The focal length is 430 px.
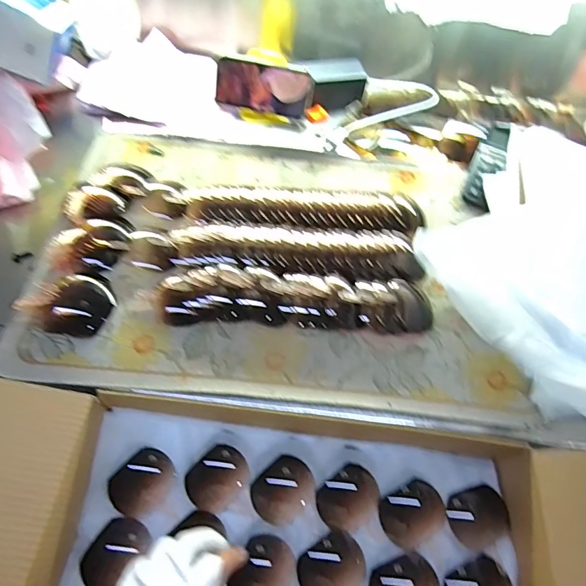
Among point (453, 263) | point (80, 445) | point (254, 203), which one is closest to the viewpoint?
point (80, 445)

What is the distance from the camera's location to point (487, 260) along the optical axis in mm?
509

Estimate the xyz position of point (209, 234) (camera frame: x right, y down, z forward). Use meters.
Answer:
(-0.101, -0.071, 0.524)

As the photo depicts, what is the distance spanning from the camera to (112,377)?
0.46 metres

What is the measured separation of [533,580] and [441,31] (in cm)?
91.5

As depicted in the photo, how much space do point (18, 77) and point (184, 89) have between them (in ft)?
0.78

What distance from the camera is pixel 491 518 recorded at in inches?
18.13

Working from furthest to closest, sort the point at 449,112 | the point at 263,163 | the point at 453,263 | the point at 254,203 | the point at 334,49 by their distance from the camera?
the point at 334,49 → the point at 449,112 → the point at 263,163 → the point at 254,203 → the point at 453,263

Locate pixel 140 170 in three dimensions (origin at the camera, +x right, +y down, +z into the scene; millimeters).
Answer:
(-213, -172, 605)

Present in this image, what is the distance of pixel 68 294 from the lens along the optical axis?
0.48 m

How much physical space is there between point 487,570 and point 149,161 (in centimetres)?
64.7

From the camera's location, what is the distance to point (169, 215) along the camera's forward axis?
572mm

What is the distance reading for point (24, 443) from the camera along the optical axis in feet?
1.31

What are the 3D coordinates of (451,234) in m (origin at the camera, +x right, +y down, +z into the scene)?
(0.197, -0.073, 0.538)

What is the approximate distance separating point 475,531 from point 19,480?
1.483 ft

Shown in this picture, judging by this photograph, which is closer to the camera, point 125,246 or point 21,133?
point 125,246

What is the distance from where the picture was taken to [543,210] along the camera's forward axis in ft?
1.95

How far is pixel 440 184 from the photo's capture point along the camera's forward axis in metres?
0.64

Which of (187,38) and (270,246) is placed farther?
(187,38)

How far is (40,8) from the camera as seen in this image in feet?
2.06

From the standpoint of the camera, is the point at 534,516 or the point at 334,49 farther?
the point at 334,49

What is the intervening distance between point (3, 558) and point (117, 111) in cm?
58.8

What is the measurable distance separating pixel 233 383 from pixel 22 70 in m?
0.56
